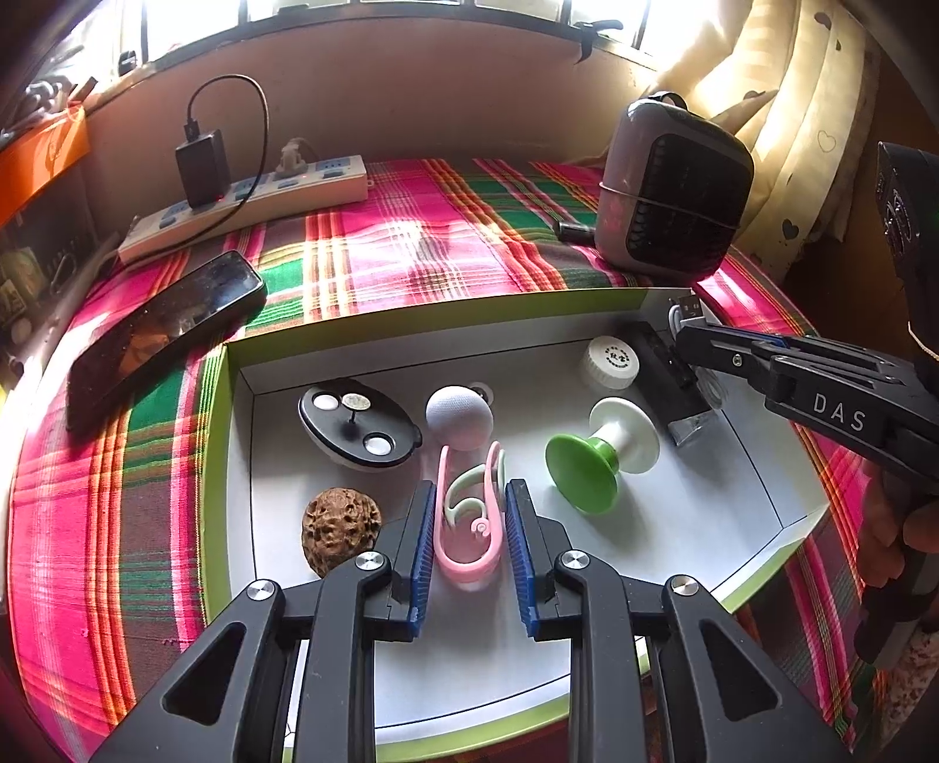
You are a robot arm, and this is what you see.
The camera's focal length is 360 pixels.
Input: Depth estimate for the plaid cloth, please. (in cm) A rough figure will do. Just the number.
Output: 24
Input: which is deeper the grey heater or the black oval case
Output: grey heater
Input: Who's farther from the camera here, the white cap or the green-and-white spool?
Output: white cap
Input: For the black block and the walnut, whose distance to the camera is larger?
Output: black block
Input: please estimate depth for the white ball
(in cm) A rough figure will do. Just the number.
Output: 13
